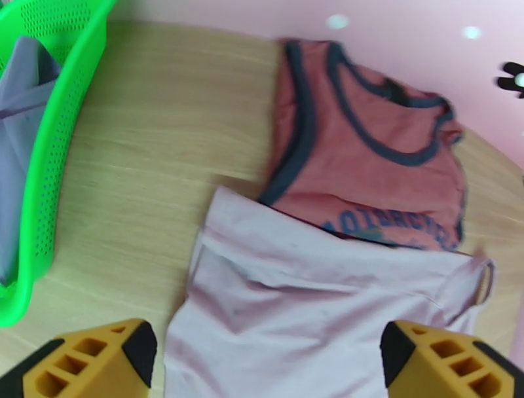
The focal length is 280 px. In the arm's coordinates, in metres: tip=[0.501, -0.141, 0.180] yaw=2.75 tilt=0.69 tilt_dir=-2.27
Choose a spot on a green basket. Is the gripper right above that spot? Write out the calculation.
Green basket: pixel (69, 27)
Where the gripper would land: (224, 284)
Offset right in the image ≈ -0.236 m
Offset up in the image ≈ 0.299 m
Image right, in the arm's axes = (cos(yaw), sin(yaw)) = (cos(2.75), sin(2.75)) = (-0.924, 0.382)
Image up, in the arm's axes = (-sin(yaw), cos(yaw)) = (-0.382, -0.924)
Move = offset right × image right + offset up × image up = -0.236 × (-0.924, 0.382) + 0.299 × (-0.382, -0.924) = (0.104, -0.366) m
New position = tip + move = (0.501, -0.141) + (0.104, -0.366) = (0.605, -0.507) m
Distance to move = √(0.104² + (-0.366)²) = 0.380 m
Lined up (within 0.02 m)? 0.380 ≥ 0.02, so no
